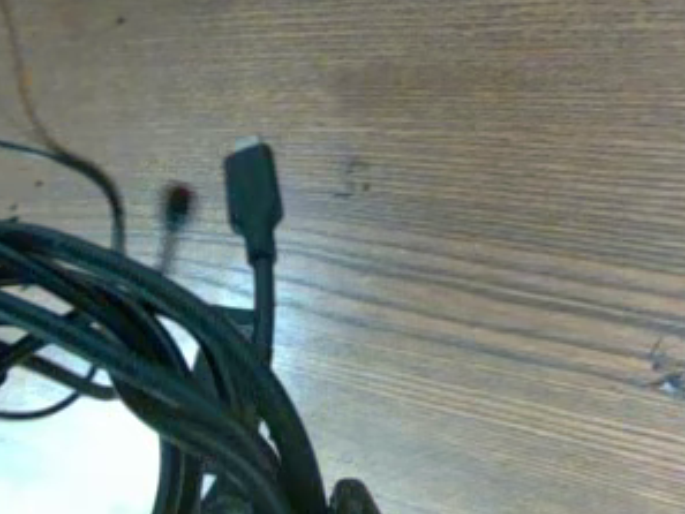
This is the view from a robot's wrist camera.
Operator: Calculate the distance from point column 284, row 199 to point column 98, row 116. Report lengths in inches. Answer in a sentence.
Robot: I get 3.9 inches.
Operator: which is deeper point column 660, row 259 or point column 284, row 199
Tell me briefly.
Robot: Farther: point column 284, row 199
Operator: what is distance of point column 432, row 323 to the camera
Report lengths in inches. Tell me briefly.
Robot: Maybe 10.1 inches.
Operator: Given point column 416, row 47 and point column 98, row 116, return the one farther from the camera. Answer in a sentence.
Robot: Point column 98, row 116 is the farther one.
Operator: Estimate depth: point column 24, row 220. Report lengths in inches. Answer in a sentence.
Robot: The camera is 14.4 inches from point column 24, row 220.
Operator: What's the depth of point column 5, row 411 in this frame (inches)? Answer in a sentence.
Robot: It's 16.1 inches away.
